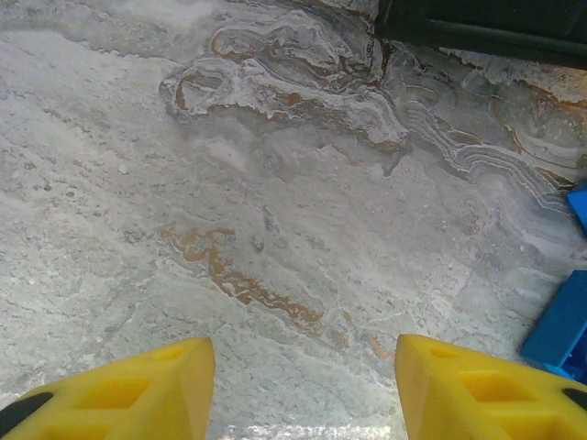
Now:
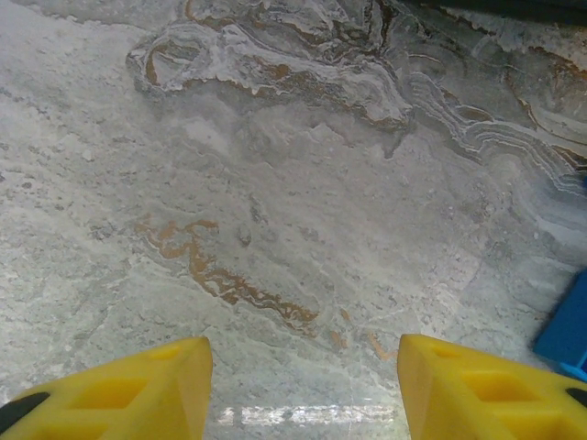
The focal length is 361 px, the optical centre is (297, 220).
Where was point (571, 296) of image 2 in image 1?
[555, 304]
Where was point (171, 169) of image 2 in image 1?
[195, 182]
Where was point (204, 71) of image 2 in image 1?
[226, 98]
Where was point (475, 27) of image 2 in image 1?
[464, 62]
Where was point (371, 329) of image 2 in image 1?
[371, 330]
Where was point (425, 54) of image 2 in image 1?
[420, 85]
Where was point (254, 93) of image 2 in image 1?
[269, 117]
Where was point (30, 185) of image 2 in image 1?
[73, 194]
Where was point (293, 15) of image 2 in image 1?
[304, 50]
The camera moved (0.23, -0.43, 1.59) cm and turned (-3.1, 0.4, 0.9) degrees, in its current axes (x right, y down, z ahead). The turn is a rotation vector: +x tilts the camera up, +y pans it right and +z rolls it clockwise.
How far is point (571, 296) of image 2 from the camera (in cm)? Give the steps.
Match in image 1: (555, 304)
Lens distortion: small
Corrected for the turn = (555, 304) rotated by (3.1, -0.4, -0.9) degrees = (550, 279)
Disparity in x = 550 − 571 = -21 px
Pixels from centre = 550 − 297 = 253 px
Depth = (focal length × move right − pixels from centre × move ahead) ÷ disparity = (361 × 0.23 − 253 × 1.59) ÷ (-21) = (83.03 − 402.27) ÷ (-21) = -319.24 ÷ (-21) = 15.2 cm
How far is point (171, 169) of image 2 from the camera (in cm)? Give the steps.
Match in image 1: (195, 182)
Lens distortion: small
Corrected for the turn = (195, 182) rotated by (3.1, -0.4, -0.9) degrees = (191, 164)
Disparity in x = 191 − 171 = 20 px
Pixels from centre = 191 − 297 = -106 px
Depth = (focal length × move right − pixels from centre × move ahead) ÷ disparity = (361 × 0.23 − (-106) × 1.59) ÷ 20 = (83.03 − (-168.54)) ÷ 20 = 251.57 ÷ 20 = 12.6 cm
